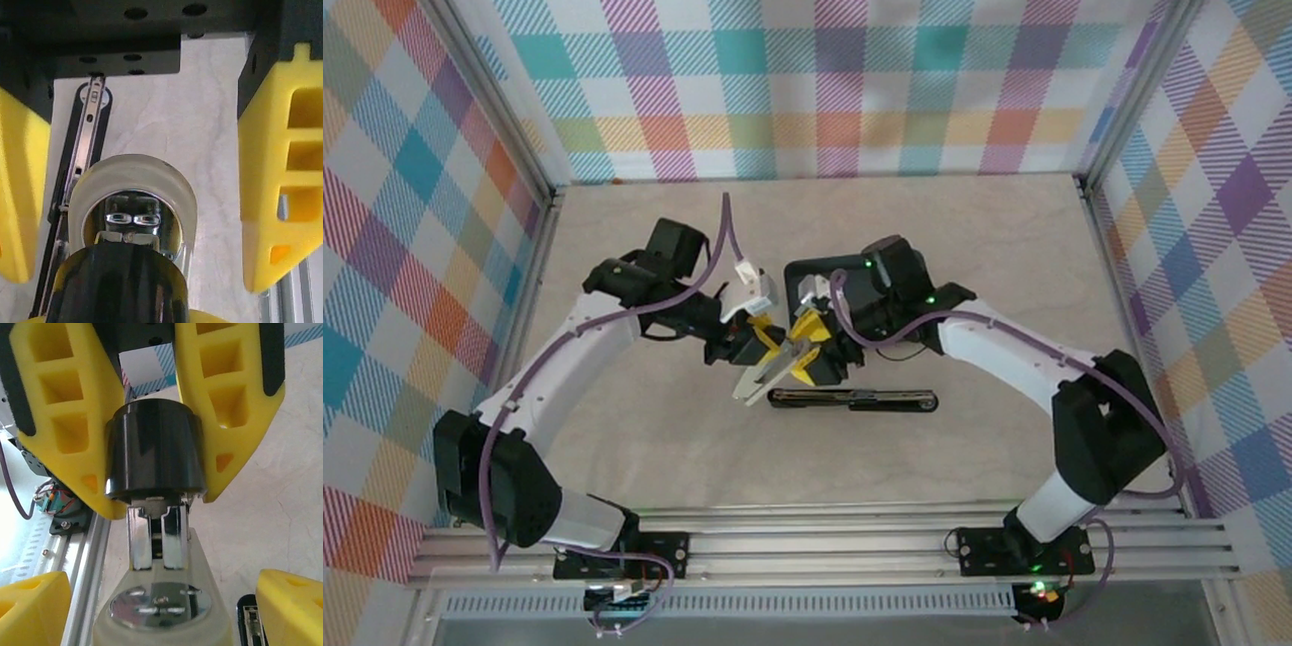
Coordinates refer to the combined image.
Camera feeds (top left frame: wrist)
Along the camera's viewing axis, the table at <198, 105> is 43.3 cm out.
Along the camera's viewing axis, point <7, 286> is 28.1 cm out.
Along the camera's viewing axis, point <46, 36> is 13.1 cm out.
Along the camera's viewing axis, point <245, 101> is 13.4 cm out.
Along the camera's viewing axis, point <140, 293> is 6.8 cm out.
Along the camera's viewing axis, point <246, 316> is 33.3 cm out.
